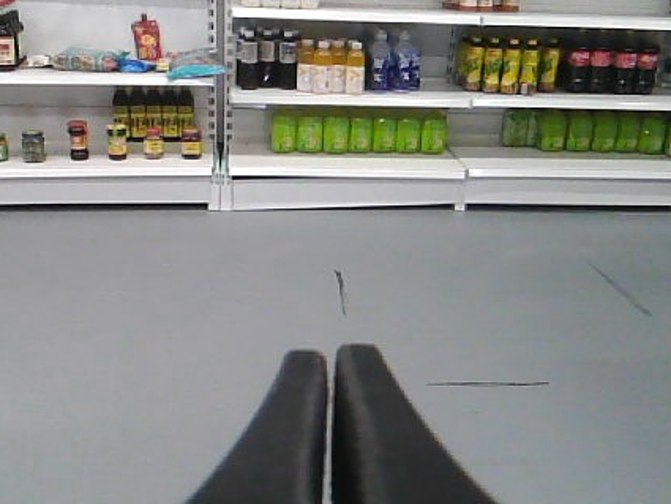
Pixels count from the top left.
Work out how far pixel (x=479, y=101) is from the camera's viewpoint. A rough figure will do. Its depth is about 282cm.
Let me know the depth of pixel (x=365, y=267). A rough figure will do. I'd say 239cm.
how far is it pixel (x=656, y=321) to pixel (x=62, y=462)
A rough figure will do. They're about 155cm apart.
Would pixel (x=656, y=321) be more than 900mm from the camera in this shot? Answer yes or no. yes
